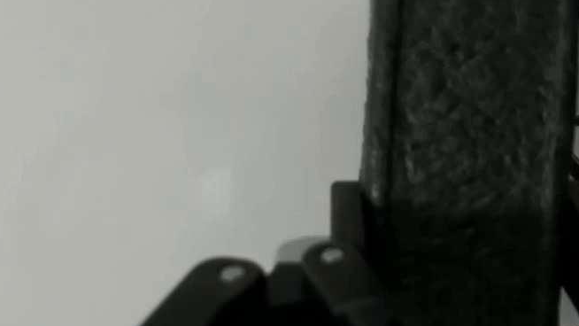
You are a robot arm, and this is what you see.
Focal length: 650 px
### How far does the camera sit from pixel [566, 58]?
roughly 14.0 centimeters

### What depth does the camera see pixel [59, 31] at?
roughly 25.9 centimeters

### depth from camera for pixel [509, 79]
roughly 14.1 centimeters

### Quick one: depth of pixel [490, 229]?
roughly 14.4 centimeters

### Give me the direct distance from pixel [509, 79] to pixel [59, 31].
roughly 18.4 centimeters

